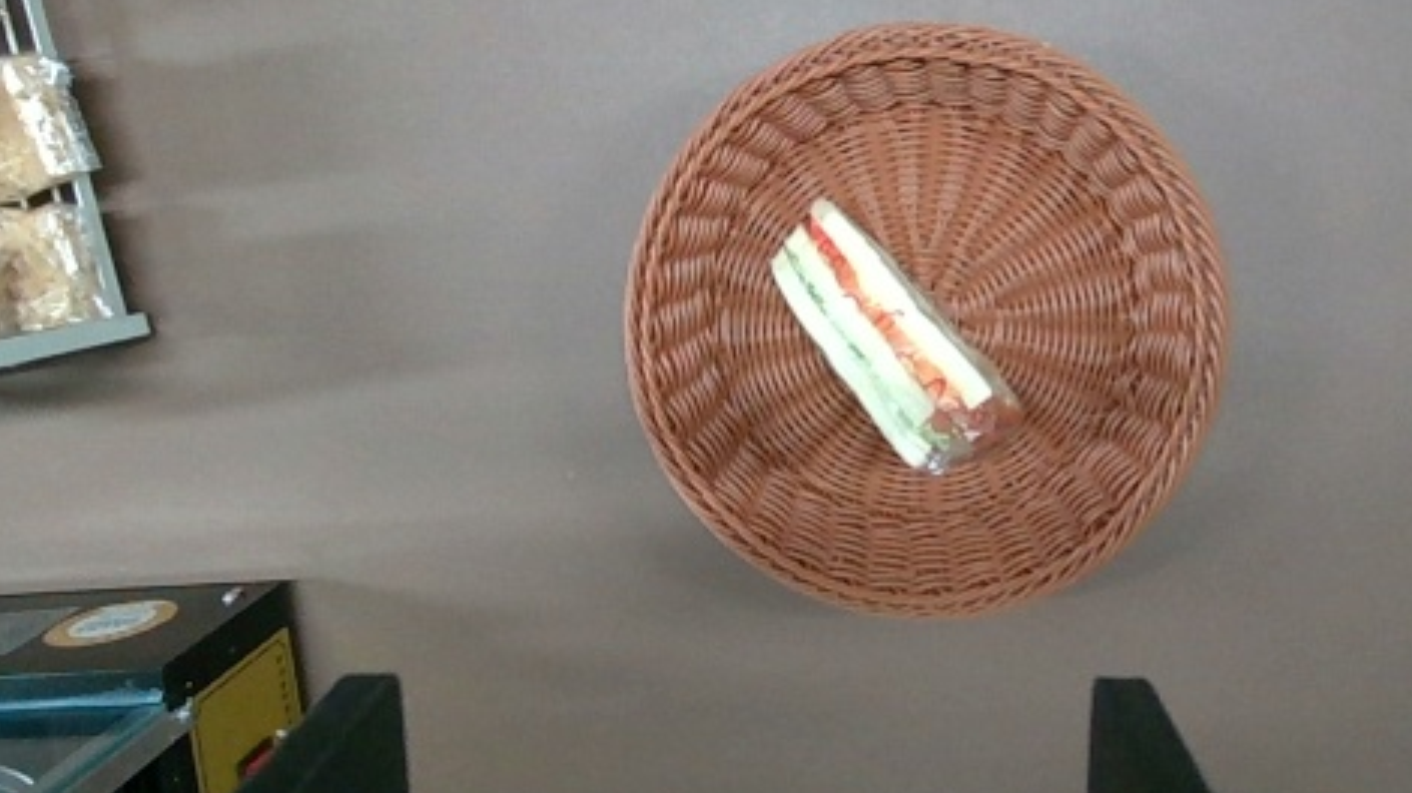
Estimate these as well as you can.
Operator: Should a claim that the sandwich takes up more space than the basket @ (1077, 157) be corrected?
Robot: yes
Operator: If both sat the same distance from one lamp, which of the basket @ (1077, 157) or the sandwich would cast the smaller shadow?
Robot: the sandwich
